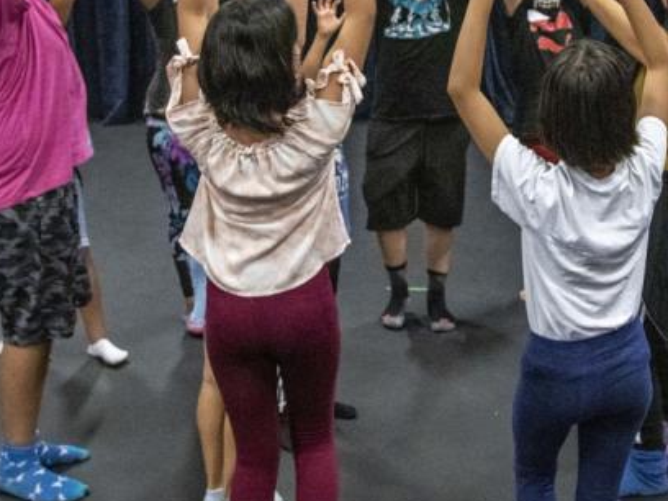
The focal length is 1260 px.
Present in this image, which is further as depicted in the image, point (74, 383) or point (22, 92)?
point (74, 383)

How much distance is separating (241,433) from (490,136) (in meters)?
0.72

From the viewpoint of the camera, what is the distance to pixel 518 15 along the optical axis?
148 inches

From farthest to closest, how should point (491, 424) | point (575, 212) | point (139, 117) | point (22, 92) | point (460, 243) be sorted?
point (139, 117)
point (460, 243)
point (491, 424)
point (22, 92)
point (575, 212)

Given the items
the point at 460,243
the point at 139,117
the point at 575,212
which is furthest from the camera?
the point at 139,117

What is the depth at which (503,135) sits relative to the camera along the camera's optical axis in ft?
7.18

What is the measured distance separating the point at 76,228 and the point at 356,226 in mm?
2517

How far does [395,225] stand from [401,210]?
0.18 ft

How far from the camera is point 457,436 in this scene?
332 centimetres

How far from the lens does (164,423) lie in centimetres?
344

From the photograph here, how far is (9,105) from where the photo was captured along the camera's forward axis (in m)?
2.75

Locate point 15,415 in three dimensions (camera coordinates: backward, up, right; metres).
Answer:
(-3.00, -0.39, -0.75)

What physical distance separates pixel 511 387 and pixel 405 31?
110cm

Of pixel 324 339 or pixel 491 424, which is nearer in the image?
pixel 324 339

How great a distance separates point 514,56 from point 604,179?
178 centimetres

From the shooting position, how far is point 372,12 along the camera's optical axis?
7.94 feet

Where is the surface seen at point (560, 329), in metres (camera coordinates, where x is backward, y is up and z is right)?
(-2.17, -0.14, 0.39)

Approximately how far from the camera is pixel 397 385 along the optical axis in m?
3.65

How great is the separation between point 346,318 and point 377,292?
26 centimetres

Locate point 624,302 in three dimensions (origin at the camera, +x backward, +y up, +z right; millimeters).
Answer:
(-2180, -90, 507)

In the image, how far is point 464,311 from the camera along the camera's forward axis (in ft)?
13.8

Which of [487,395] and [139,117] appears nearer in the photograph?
[487,395]

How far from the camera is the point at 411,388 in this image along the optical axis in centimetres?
363
